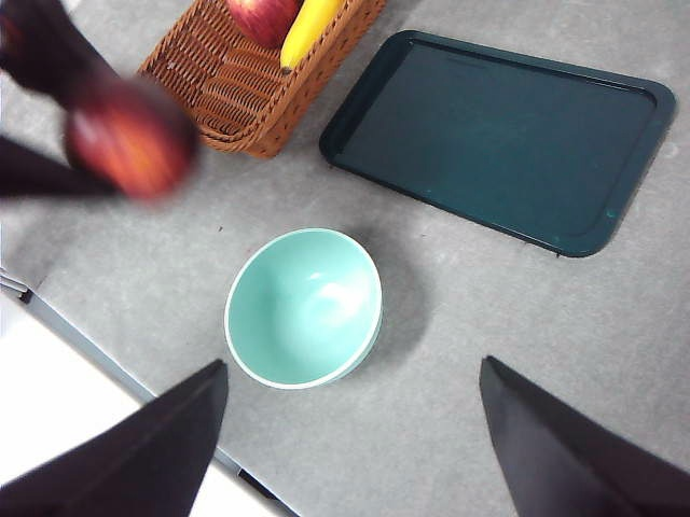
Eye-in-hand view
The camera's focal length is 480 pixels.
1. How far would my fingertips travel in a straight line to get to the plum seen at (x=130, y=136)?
Distance from the fingertips to the plum seen at (x=130, y=136): 5.1 inches.
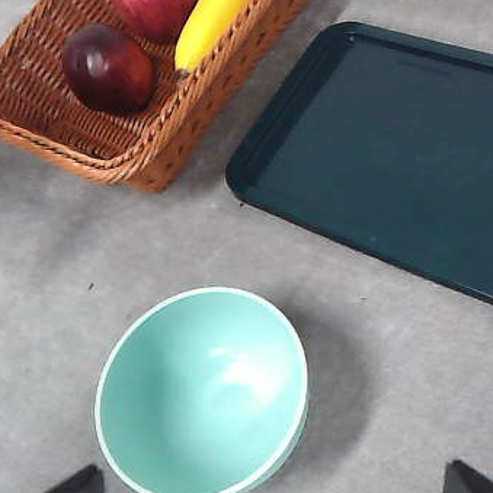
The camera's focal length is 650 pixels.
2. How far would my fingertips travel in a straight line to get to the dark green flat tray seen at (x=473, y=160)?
Distance from the fingertips to the dark green flat tray seen at (x=473, y=160): 13.5 inches.
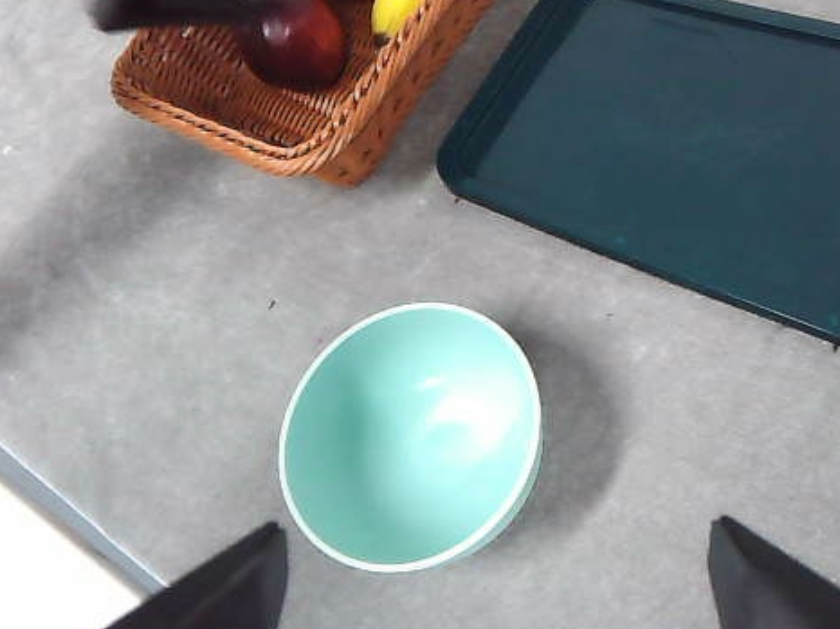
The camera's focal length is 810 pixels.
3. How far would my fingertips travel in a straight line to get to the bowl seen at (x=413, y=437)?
Distance from the fingertips to the bowl seen at (x=413, y=437): 10.8 inches.
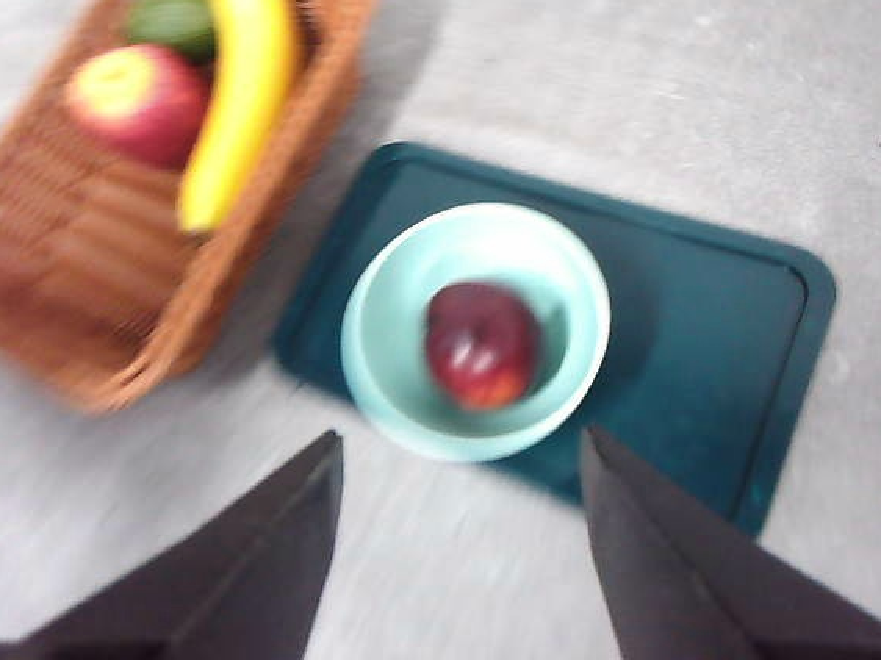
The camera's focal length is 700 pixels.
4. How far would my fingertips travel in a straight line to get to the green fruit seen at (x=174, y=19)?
Distance from the fingertips to the green fruit seen at (x=174, y=19): 15.7 inches.
